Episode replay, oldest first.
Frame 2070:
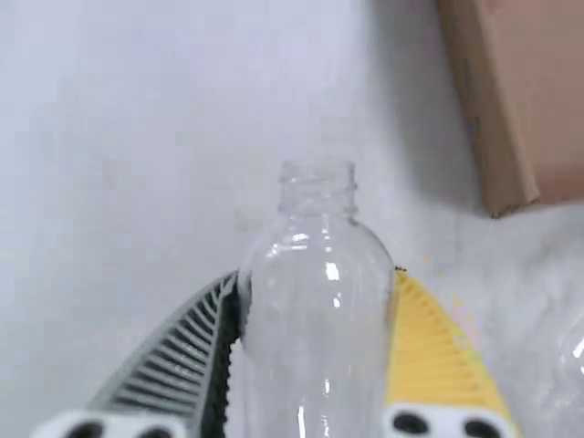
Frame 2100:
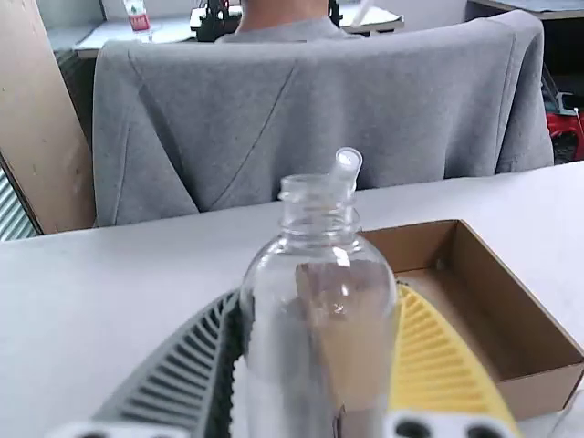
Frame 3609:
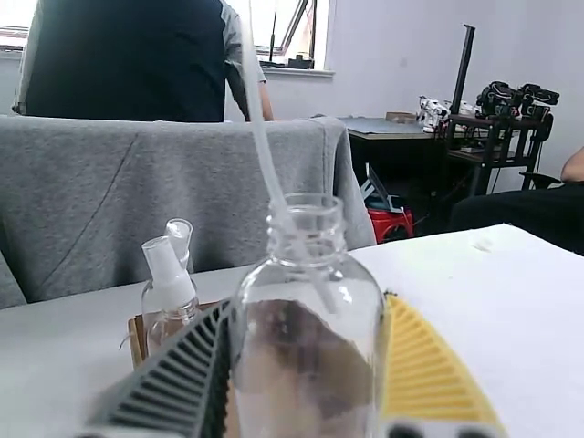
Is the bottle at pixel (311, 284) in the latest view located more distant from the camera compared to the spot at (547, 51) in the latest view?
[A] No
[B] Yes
A
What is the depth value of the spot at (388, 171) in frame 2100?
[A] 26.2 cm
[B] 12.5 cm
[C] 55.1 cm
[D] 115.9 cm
C
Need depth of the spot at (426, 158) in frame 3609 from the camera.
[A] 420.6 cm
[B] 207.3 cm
B
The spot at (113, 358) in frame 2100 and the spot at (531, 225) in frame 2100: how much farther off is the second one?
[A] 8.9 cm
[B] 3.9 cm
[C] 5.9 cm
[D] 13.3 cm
D
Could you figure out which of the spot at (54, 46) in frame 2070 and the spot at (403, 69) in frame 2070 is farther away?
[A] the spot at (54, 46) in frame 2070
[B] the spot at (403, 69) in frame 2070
A
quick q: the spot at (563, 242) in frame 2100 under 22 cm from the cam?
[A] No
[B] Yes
A
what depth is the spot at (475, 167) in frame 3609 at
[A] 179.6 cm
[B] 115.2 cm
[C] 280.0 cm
A
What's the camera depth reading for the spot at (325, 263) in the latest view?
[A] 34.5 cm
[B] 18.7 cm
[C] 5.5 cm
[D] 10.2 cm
D
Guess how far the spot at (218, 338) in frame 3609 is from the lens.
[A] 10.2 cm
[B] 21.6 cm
A
